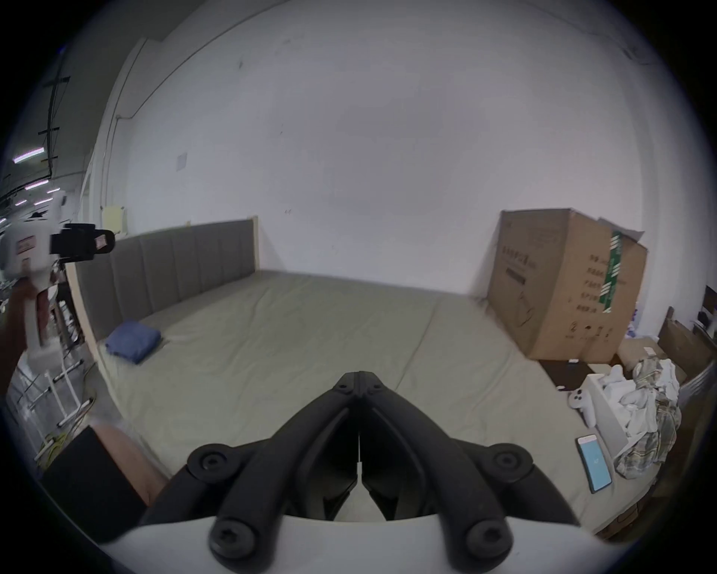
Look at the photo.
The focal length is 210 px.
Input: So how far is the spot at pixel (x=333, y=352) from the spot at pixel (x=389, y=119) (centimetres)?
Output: 119.8 cm
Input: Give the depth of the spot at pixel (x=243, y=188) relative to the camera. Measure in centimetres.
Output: 129.4 cm
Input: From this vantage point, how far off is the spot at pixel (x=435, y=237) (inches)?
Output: 42.9 in
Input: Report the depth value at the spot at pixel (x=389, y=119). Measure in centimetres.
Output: 93.7 cm
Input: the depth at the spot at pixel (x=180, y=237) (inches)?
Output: 30.6 in
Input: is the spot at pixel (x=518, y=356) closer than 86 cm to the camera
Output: yes
